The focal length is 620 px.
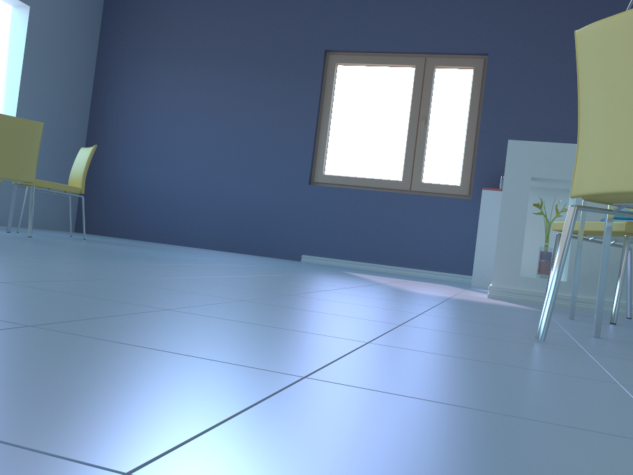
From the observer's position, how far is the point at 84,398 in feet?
1.72

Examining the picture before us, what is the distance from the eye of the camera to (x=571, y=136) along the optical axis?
5084 mm

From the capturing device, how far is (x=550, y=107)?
5.14m

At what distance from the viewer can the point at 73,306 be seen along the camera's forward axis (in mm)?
1061

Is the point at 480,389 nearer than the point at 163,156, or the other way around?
the point at 480,389

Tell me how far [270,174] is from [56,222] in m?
2.23

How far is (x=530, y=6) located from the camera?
5228 millimetres

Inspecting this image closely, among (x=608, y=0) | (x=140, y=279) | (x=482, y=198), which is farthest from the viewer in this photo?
(x=608, y=0)

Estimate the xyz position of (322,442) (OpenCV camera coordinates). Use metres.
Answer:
(0.00, 0.16, 0.48)

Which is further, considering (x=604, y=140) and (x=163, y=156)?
(x=163, y=156)

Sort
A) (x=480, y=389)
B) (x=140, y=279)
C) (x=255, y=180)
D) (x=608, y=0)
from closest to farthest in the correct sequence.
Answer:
(x=480, y=389), (x=140, y=279), (x=608, y=0), (x=255, y=180)

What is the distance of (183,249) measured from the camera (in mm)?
5003

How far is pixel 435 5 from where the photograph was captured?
17.9 ft

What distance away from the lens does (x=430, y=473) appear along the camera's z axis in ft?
1.45

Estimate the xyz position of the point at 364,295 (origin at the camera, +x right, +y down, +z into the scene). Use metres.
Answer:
(0.17, 0.21, 2.18)

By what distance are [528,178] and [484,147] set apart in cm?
230

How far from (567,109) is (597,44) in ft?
13.5

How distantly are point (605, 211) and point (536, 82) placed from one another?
413 cm

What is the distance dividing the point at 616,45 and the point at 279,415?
3.66 feet

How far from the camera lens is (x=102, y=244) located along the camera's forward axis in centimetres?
409

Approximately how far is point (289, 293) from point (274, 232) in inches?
155

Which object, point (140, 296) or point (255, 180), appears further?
point (255, 180)

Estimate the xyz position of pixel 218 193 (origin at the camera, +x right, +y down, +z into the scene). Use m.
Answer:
(-0.94, -0.43, 5.98)
